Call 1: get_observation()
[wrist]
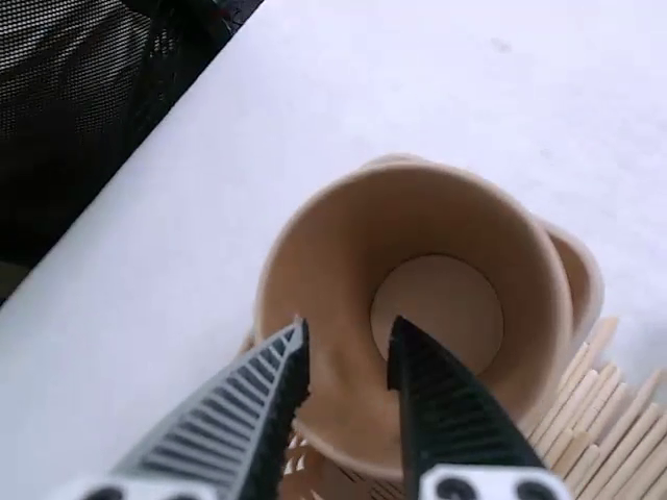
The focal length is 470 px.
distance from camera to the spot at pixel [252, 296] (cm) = 31.8
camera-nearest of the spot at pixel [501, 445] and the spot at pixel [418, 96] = spot at pixel [501, 445]
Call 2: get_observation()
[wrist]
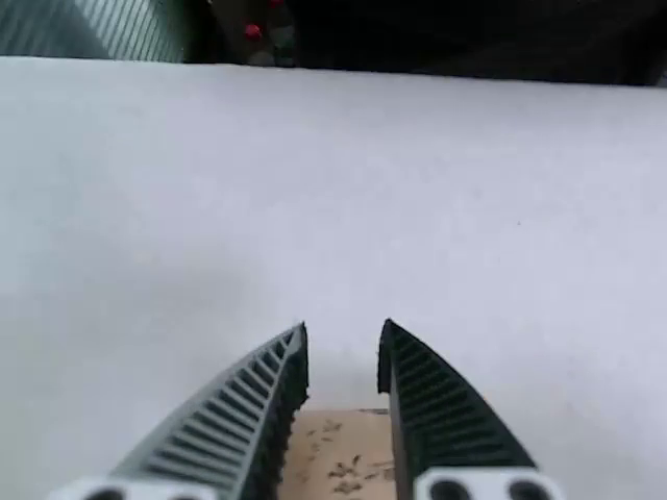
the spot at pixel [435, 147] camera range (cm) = 24.2
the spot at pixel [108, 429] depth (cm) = 20.4
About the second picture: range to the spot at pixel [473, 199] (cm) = 23.2
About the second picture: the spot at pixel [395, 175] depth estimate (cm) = 23.8
